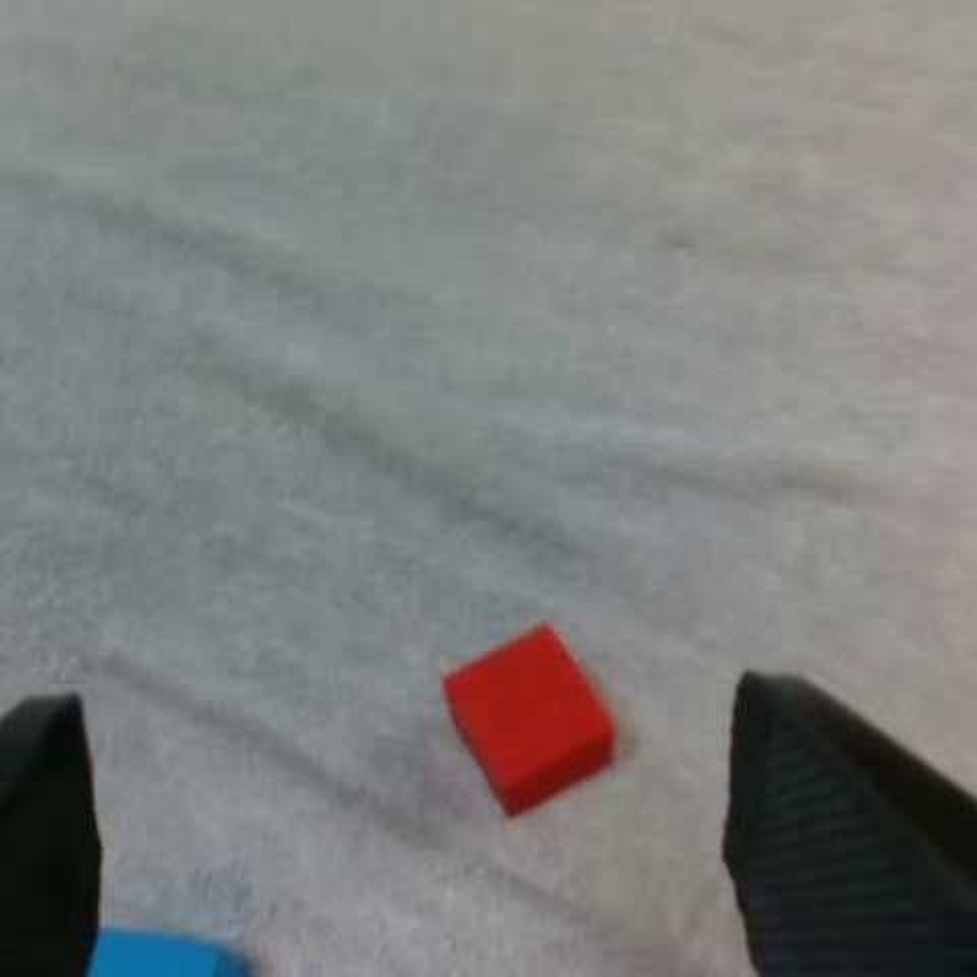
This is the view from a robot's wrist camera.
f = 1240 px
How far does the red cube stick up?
36 millimeters
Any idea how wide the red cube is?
39 millimeters
